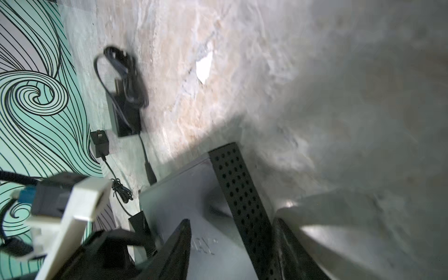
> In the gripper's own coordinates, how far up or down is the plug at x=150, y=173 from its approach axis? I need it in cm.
down: 4.9
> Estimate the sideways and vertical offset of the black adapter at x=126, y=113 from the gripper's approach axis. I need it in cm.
left: 12.7 and up: 2.4
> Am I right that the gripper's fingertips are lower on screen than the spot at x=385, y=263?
no
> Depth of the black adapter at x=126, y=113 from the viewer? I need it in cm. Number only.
19.4
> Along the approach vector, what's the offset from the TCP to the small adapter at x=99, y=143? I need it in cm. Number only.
24.1
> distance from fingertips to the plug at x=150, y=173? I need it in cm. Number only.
16.0
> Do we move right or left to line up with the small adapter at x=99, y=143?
left
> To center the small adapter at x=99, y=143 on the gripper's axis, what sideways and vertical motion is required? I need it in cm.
left: 28.1 and down: 7.6
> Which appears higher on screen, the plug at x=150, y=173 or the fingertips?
the plug at x=150, y=173
